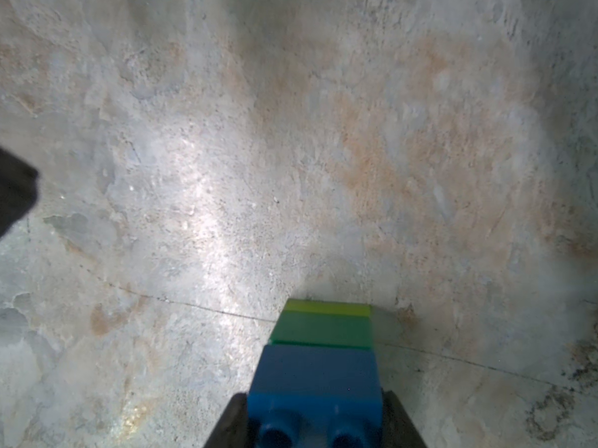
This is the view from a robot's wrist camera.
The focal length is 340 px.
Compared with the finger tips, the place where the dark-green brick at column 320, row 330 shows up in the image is higher.
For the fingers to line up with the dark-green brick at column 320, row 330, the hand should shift 4 millimeters to the right.
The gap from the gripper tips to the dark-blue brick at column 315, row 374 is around 12 millimeters.
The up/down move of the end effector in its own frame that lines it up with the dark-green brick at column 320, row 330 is 9 millimeters up.
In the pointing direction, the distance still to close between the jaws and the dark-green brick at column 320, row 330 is 20 millimeters.
